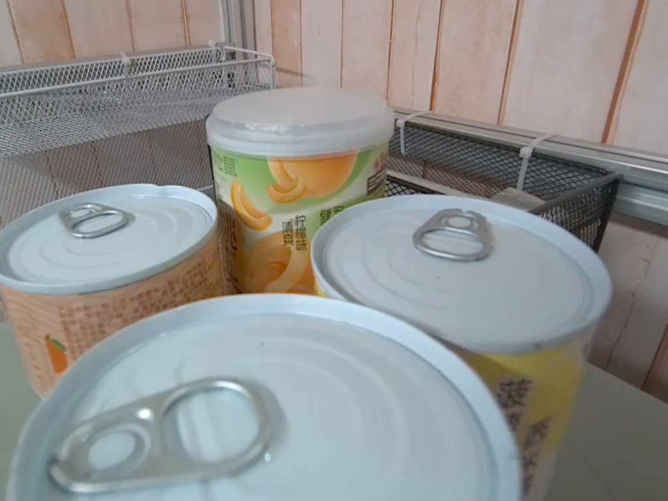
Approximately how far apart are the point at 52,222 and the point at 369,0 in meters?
0.380

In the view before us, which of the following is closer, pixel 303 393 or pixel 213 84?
pixel 303 393

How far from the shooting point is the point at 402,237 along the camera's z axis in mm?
140

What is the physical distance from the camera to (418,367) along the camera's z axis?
0.090 meters

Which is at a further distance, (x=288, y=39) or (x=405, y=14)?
(x=288, y=39)

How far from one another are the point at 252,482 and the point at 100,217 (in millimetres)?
117

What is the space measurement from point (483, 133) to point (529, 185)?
2.03 inches

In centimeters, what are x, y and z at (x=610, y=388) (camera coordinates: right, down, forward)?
(9.6, 4.5, 17.8)

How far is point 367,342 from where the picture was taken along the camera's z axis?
0.096 meters

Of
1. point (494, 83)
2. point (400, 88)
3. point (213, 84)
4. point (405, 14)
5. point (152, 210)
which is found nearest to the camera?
point (152, 210)

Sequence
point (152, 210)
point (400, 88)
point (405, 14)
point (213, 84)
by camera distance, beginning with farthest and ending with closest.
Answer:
point (213, 84)
point (400, 88)
point (405, 14)
point (152, 210)

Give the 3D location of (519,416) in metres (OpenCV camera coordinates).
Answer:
(0.041, 0.035, 0.111)

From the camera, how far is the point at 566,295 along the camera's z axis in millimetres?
116

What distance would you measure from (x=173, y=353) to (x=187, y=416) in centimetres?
1.6

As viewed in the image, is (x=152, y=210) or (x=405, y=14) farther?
(x=405, y=14)

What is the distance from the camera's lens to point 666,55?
0.297 m

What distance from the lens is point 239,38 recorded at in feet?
1.797

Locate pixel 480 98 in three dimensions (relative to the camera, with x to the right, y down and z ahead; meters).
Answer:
(0.116, -0.118, 0.384)

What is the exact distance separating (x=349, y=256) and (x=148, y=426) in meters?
0.072

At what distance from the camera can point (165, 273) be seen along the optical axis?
0.398 feet

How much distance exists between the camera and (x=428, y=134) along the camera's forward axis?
0.373m

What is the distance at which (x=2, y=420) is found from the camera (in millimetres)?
148
